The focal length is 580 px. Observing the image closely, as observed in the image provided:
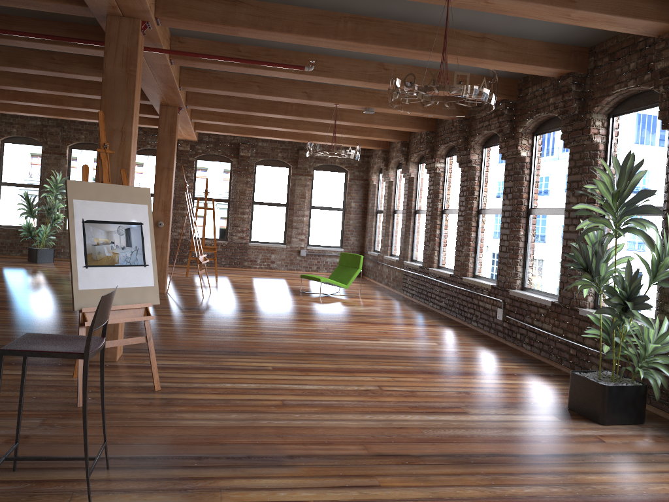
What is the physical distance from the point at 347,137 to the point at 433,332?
6.34 metres

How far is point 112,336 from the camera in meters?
5.19

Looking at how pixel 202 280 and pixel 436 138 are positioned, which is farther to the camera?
pixel 202 280

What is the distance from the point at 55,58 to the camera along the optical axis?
7.77 metres

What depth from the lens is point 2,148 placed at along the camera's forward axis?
13.6 meters

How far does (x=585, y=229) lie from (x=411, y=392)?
1.97 metres

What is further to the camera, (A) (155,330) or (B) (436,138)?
(B) (436,138)

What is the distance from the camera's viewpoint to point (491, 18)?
5.40 m

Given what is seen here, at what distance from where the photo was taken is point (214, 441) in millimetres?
3558

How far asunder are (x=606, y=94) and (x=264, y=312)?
17.2 feet

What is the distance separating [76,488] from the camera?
9.35 feet

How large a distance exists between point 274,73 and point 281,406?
164 inches

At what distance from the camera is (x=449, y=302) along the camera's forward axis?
9.26 m

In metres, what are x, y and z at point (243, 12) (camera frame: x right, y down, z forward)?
(-0.84, -1.95, 5.35)

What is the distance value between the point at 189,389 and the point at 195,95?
616 centimetres

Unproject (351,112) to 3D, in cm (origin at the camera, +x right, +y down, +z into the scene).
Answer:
(30, -194, 1005)

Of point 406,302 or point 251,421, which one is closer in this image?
point 251,421

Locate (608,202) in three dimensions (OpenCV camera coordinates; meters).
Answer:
(2.05, -0.16, 4.32)

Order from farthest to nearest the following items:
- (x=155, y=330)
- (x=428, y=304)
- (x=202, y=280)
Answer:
(x=202, y=280)
(x=428, y=304)
(x=155, y=330)

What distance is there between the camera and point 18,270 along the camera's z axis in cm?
1125

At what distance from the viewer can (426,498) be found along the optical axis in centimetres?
301

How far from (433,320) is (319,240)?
6.64 m

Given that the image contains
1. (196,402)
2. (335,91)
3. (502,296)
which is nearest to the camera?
(196,402)
